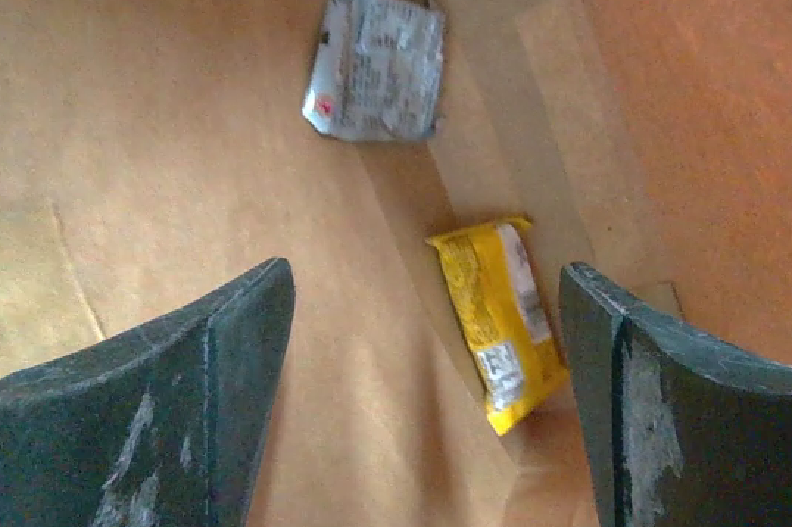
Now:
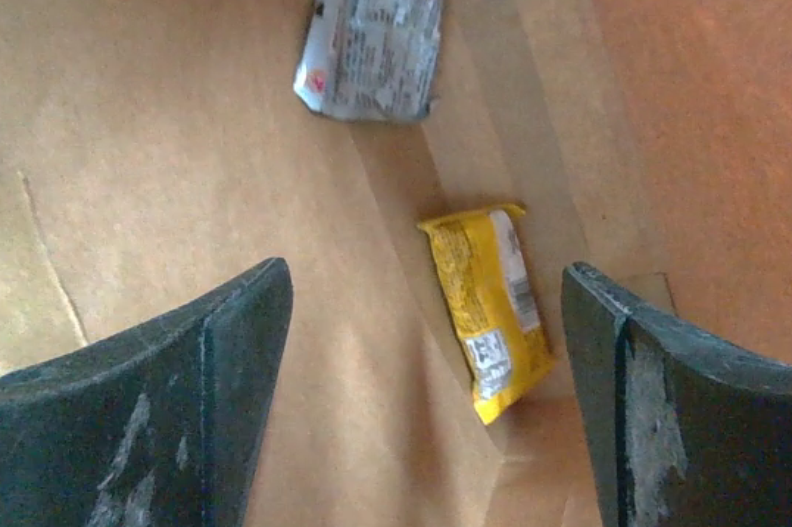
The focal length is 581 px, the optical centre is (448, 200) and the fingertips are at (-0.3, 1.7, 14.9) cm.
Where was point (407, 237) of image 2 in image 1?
[416, 253]
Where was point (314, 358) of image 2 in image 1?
[327, 370]
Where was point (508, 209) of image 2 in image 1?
[515, 223]
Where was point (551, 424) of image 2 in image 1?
[564, 434]
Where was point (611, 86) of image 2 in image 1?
[610, 99]
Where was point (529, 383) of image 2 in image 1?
[541, 394]
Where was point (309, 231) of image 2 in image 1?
[321, 249]
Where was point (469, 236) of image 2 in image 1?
[477, 250]
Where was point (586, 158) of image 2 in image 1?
[589, 170]
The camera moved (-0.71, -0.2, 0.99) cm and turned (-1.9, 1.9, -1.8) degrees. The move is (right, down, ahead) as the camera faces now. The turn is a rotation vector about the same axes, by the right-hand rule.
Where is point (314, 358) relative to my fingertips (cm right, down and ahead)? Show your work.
In image 1: (327, 370)
Lens distortion: small, but the shift is too small to rely on once the turn is undone
Depth by eye ≈ 24.4 cm
Right of the camera = (x − centre x) × depth / focal length = (314 − 448) × 24.4 / 581 = -5.6 cm
Down from the camera = (y − centre y) × depth / focal length = (358 − 200) × 24.4 / 581 = 6.6 cm
Offset = (right, down, depth) − fingertips = (-5.6, 6.6, 24.4) − (-0.3, 1.7, 14.9) = (-5.3, 4.9, 9.5) cm
Would closing now pinch that exact spot? no
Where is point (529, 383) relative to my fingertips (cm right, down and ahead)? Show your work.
In image 1: (541, 394)
Lens distortion: small
Without the rotation = (541, 394) rotated by (1.9, -1.9, 1.8) degrees = (515, 374)
Disparity in x = 515 − 529 = -14 px
Pixels from centre = 515 − 448 = 67 px
Depth = (focal length × move right − pixels from centre × move ahead) / disparity = (581 × (-0.71) − 67 × 0.99) / (-14) = (-412.51 − 66.33) / (-14) = -478.84 / (-14) = 34.2 cm
Right of the camera = (x − centre x) × depth / focal length = (529 − 448) × 34.2 / 581 = 4.8 cm
Down from the camera = (y − centre y) × depth / focal length = (383 − 200) × 34.2 / 581 = 10.8 cm
Offset = (right, down, depth) − fingertips = (4.8, 10.8, 34.2) − (-0.3, 1.7, 14.9) = (5.1, 9.1, 19.3) cm
Would closing now pinch that exact spot? no
